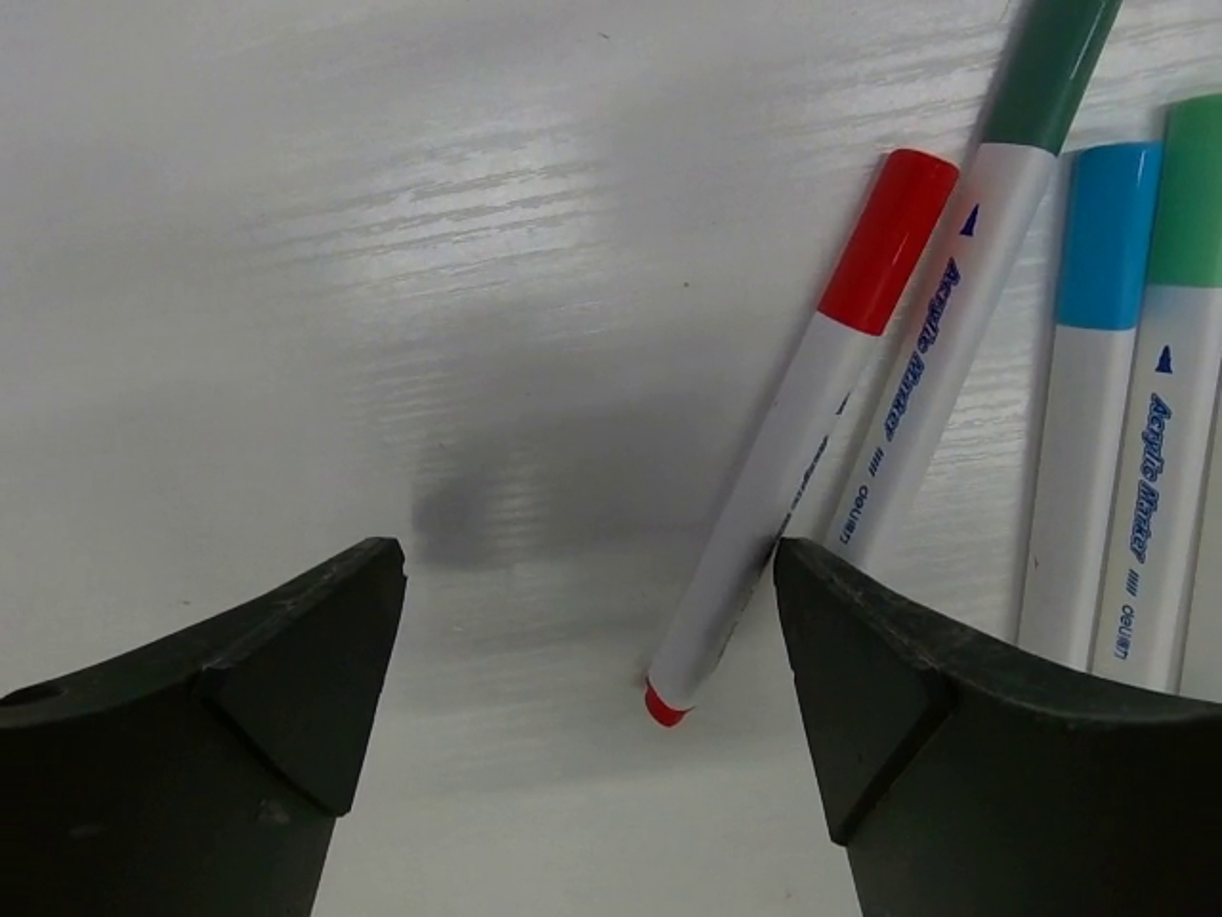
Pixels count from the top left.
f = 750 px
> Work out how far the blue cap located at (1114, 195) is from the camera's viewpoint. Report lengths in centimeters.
about 12.4 cm
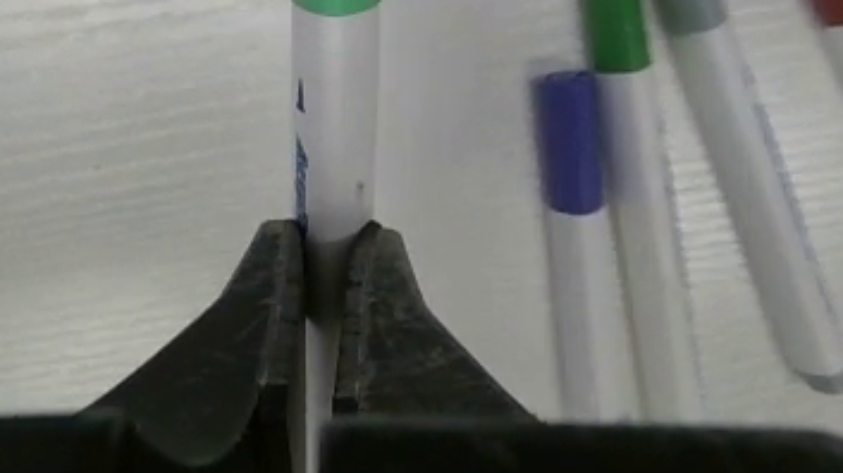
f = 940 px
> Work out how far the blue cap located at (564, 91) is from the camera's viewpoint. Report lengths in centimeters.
about 20.1 cm
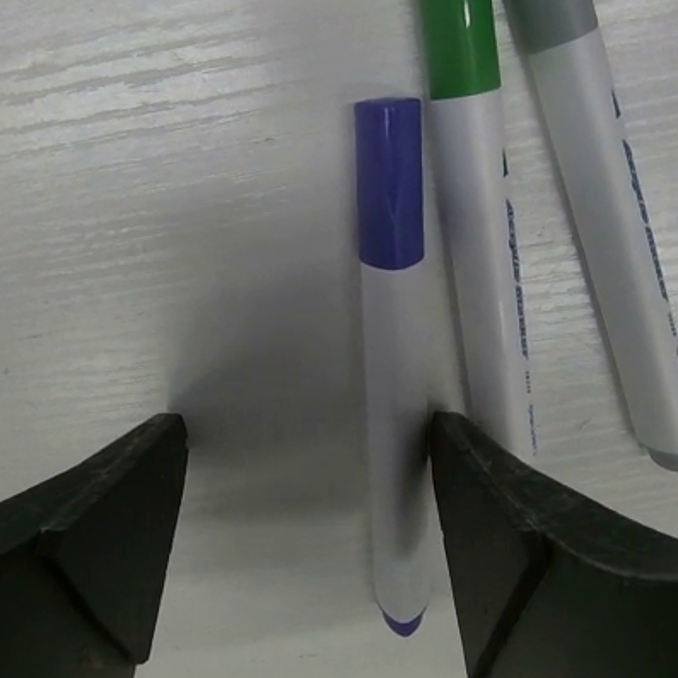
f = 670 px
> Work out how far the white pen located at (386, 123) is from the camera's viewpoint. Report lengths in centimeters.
about 12.0 cm
